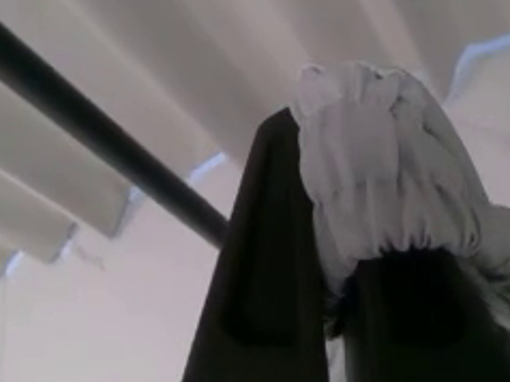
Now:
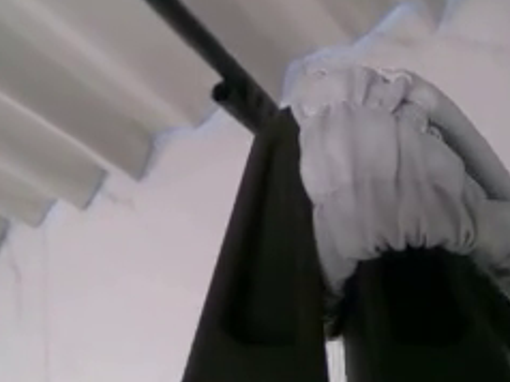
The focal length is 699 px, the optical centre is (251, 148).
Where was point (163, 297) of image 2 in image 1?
[130, 375]
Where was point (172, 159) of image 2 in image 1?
[148, 219]
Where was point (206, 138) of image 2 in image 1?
hidden
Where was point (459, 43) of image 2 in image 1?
[467, 128]
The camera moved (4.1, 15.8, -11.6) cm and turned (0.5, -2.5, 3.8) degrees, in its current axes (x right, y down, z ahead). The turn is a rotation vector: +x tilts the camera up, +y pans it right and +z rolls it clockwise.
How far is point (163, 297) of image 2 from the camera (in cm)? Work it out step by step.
Match in image 1: (130, 375)
Lens distortion: small
Corrected for the turn = (130, 375) rotated by (-0.5, 2.5, -3.8) degrees = (176, 387)
Shift in y = 387 - 297 = 90 px
Pixels from centre = 387 - 148 = 239 px
Depth = (focal length × move down - pixels from centre × move ahead) / shift = (699 × 15.8 - 239 × (-11.6)) / 90 = (11044.2 - (-2772.4)) / 90 = 13816.6 / 90 = 153.5 cm
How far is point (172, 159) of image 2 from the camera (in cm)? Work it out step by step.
Match in image 1: (148, 219)
Lens distortion: small
Corrected for the turn = (148, 219) rotated by (-0.5, 2.5, -3.8) degrees = (184, 230)
Shift in y = 230 - 159 = 71 px
Pixels from centre = 230 - 148 = 82 px
Depth = (focal length × move down - pixels from centre × move ahead) / shift = (699 × 15.8 - 82 × (-11.6)) / 71 = (11044.2 - (-951.2)) / 71 = 11995.4 / 71 = 168.9 cm
